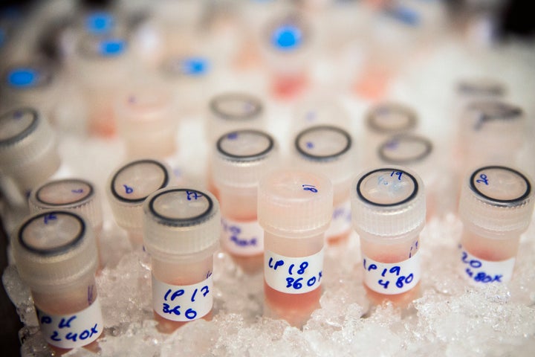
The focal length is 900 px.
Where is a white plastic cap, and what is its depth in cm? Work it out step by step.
Location: (54, 249)
Edge pixels: (15, 256), (94, 242)
Apparent size = √((94 - 15)² + (256 - 242)²) = 80 px
Actual size ≈ 1.3 cm
Depth = focal length × actual size / apparent size = 900 × 1.3 / 80 = 14.6 cm
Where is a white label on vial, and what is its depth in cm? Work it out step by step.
Location: (72, 326)
Edge pixels: (41, 331), (102, 322)
Apparent size = √((102 - 41)² + (331 - 322)²) = 62 px
Actual size ≈ 1.1 cm
Depth = focal length × actual size / apparent size = 900 × 1.1 / 62 = 16.0 cm
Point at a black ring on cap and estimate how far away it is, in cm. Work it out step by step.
Location: (56, 248)
Edge pixels: (18, 238), (85, 229)
Apparent size = √((85 - 18)² + (238 - 229)²) = 68 px
Actual size ≈ 1.1 cm
Depth = focal length × actual size / apparent size = 900 × 1.1 / 68 = 14.6 cm
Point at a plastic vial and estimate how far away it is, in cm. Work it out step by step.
Location: (293, 241)
Edge pixels: (290, 323), (295, 169)
Apparent size = √((295 - 290)² + (323 - 169)²) = 154 px
Actual size ≈ 2.7 cm
Depth = focal length × actual size / apparent size = 900 × 2.7 / 154 = 15.8 cm
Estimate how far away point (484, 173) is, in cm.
16.1
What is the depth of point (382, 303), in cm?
16.1
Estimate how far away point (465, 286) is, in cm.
16.5
